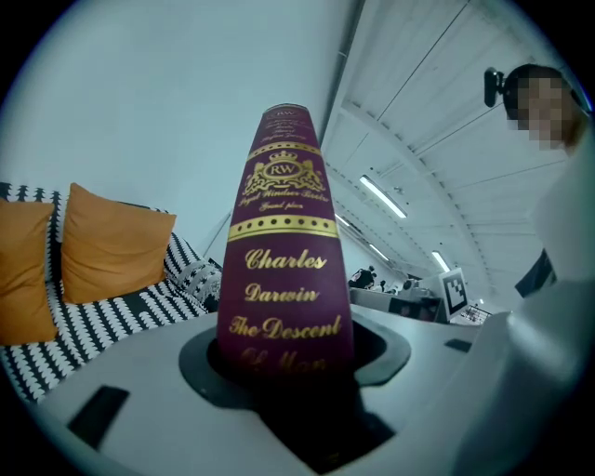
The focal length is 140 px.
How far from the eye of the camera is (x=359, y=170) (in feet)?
8.985

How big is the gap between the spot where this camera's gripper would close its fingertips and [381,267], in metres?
6.313

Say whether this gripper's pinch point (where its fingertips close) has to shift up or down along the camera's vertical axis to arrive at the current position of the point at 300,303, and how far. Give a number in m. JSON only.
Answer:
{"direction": "up", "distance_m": 0.024}

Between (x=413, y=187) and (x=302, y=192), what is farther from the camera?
(x=413, y=187)

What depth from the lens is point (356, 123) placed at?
151.3 centimetres

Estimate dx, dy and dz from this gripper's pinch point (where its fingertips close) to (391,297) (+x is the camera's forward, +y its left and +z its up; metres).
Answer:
(0.035, -0.110, -0.018)

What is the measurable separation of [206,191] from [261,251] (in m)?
1.158

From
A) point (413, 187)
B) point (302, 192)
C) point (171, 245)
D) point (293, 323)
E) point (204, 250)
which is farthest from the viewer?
point (413, 187)

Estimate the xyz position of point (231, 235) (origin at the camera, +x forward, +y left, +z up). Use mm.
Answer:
(81, 39, 2)

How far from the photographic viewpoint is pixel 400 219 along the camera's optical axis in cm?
314.9

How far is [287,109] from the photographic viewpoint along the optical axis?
11.4 centimetres

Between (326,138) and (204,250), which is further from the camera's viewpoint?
(326,138)

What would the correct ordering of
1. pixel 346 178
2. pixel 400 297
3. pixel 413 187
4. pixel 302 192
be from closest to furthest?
pixel 302 192 → pixel 400 297 → pixel 413 187 → pixel 346 178

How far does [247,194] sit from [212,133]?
932 millimetres

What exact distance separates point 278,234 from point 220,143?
1.044m

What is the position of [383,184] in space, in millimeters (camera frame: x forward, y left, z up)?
(2547, -1837, 1153)

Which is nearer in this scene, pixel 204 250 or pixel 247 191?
pixel 247 191

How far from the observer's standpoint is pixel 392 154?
1757 mm

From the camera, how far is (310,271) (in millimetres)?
67

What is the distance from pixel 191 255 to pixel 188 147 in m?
0.602

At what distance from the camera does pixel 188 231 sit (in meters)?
1.005

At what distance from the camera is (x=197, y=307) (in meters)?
0.598

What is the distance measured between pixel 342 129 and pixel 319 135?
43.0 centimetres

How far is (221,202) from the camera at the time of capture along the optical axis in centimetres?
121.5

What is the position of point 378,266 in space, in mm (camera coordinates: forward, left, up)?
(5220, -3414, -1116)

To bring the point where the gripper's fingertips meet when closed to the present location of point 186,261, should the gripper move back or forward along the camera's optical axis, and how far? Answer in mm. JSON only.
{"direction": "forward", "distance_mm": 533}

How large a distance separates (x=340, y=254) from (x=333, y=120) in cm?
251.8
